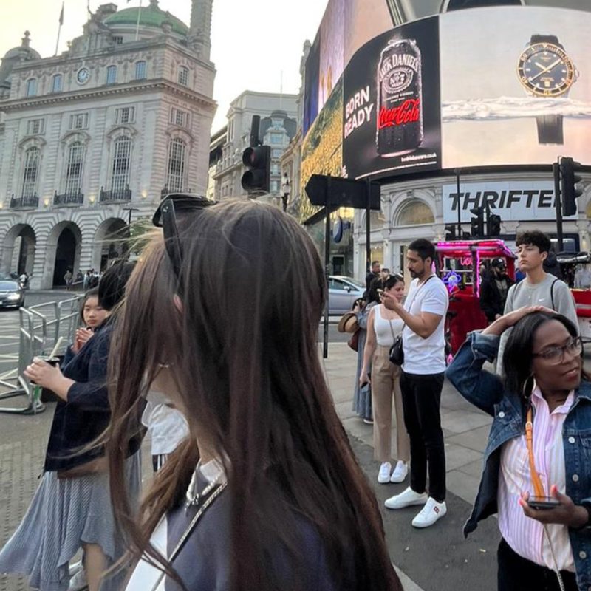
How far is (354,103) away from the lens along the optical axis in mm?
30297

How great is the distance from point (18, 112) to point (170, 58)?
18.5m

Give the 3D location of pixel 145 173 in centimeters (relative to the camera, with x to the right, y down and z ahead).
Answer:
(-1483, -1198, 4022)

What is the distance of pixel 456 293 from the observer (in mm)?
8305

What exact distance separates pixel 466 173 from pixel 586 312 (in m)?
21.0

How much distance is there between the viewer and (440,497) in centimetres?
302

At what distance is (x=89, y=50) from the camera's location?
150 feet

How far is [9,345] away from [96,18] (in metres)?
51.9

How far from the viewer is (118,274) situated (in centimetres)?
199

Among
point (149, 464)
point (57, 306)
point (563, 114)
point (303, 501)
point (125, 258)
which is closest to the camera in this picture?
point (303, 501)

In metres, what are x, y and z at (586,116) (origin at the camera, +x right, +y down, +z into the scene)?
(18.24, -11.21, 25.53)

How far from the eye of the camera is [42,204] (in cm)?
4253

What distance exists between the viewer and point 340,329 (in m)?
5.44

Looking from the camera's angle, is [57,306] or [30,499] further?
[57,306]

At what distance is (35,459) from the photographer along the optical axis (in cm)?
407

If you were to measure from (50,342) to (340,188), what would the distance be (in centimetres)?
582

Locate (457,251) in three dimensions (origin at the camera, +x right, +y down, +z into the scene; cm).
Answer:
(395, -107, 994)

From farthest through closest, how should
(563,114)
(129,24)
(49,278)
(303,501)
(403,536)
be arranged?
(129,24), (49,278), (563,114), (403,536), (303,501)

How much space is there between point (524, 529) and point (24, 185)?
53.4 meters

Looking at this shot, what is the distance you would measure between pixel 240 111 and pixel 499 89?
55.8 meters

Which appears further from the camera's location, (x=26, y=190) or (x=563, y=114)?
(x=26, y=190)

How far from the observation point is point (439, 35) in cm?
2694

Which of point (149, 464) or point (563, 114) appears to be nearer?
point (149, 464)
